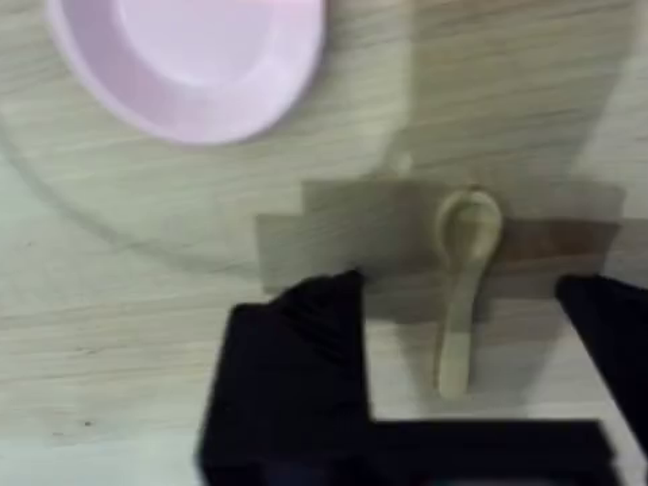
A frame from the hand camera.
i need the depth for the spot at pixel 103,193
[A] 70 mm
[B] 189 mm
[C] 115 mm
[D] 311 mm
B
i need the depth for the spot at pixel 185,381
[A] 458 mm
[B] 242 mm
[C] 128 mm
B
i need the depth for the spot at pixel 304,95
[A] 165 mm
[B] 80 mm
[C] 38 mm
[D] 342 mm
A
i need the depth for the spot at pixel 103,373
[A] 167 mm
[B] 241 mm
B
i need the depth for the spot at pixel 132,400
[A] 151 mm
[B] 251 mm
B
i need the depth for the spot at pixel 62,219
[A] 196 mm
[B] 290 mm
A
